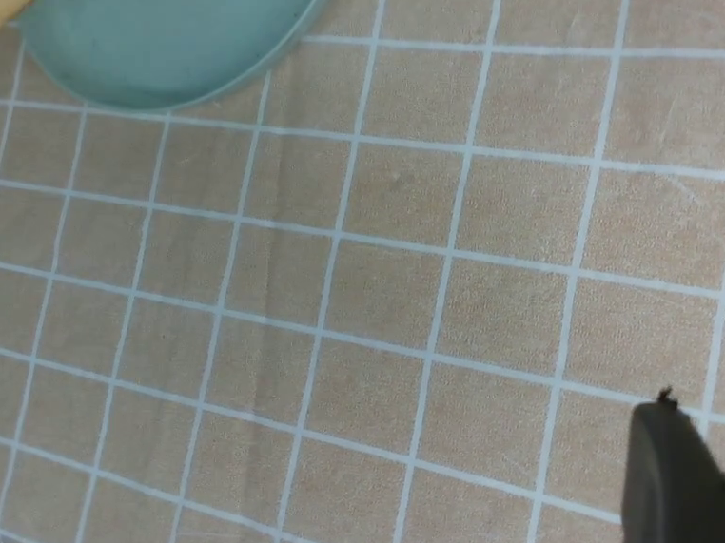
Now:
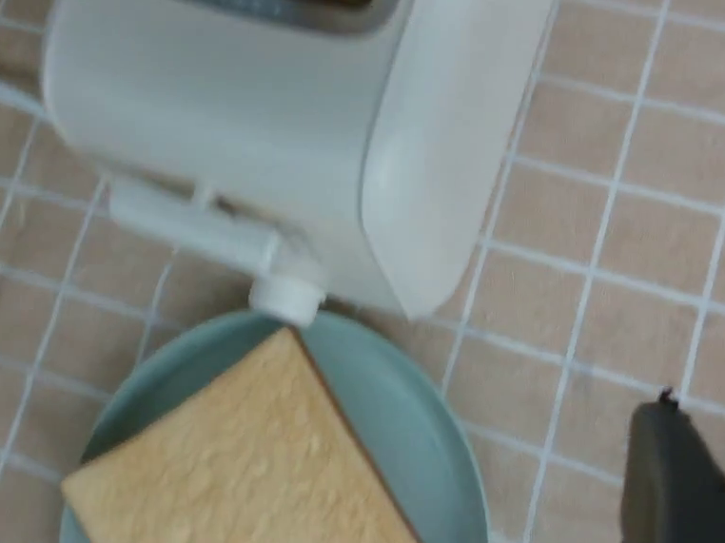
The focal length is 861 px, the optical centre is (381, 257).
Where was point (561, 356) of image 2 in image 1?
out of view
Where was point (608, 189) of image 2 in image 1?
out of view
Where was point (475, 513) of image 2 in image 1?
out of view
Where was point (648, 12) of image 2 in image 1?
out of view
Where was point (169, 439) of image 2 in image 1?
out of view
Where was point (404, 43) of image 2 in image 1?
out of view
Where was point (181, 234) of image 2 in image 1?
out of view
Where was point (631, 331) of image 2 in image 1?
out of view
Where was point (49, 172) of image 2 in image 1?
out of view
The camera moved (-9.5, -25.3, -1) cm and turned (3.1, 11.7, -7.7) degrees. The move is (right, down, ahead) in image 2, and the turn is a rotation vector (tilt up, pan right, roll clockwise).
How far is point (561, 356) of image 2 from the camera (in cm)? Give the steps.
In image 1: out of view, so can't triangulate
Estimated depth ≈ 39.2 cm
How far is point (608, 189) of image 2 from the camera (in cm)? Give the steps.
In image 1: out of view, so can't triangulate
Estimated depth ≈ 40.4 cm
